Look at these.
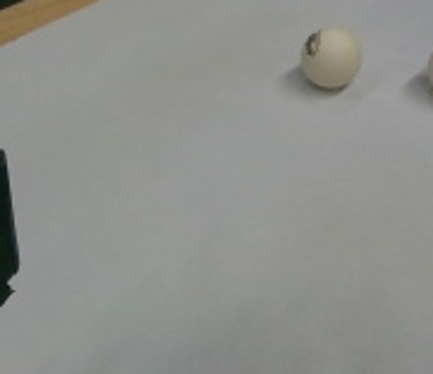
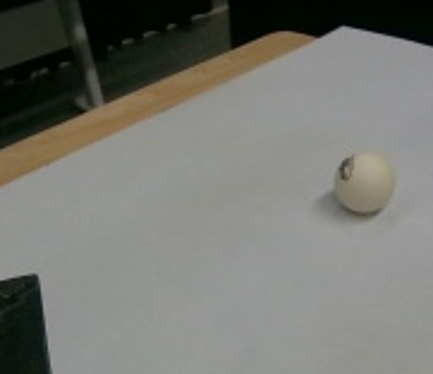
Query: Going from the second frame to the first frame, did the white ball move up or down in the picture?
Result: up
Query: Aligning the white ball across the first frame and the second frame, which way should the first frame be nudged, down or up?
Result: down
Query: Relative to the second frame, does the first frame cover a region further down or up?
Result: down
